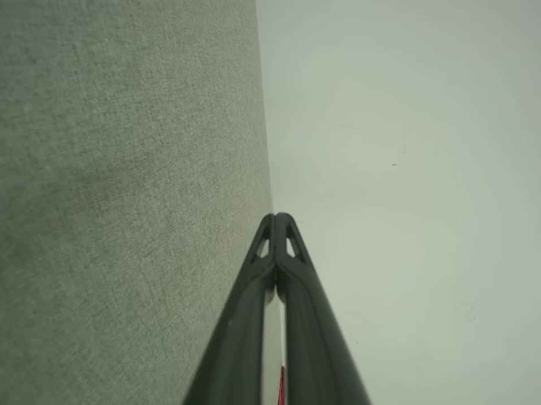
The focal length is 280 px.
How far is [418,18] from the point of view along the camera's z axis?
377 millimetres

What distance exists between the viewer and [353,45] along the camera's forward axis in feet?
1.28

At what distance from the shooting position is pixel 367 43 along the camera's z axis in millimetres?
386

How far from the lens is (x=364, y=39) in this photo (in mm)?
386

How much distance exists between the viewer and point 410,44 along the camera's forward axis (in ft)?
1.26

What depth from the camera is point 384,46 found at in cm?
38.5

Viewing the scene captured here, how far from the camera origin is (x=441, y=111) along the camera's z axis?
16.06 inches

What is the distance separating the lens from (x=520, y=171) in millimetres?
411

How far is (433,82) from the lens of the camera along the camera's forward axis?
399mm
